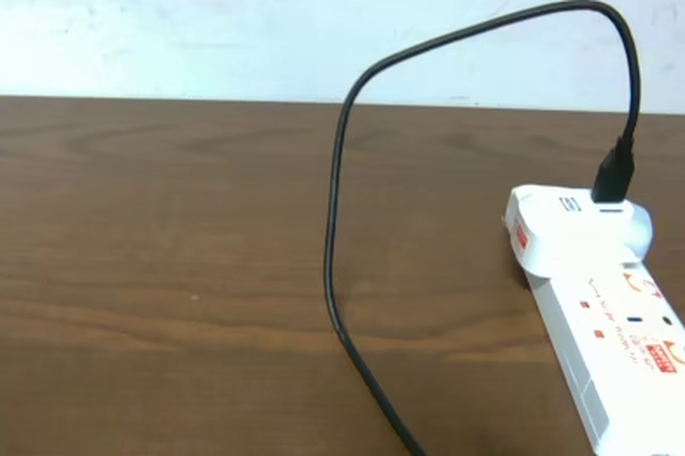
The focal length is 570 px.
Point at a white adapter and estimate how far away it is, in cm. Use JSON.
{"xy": [656, 409], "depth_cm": 23.5}
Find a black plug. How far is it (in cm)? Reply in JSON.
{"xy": [617, 166], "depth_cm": 29.7}
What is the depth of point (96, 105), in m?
0.557
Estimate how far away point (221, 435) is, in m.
0.257
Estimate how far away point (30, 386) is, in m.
0.280
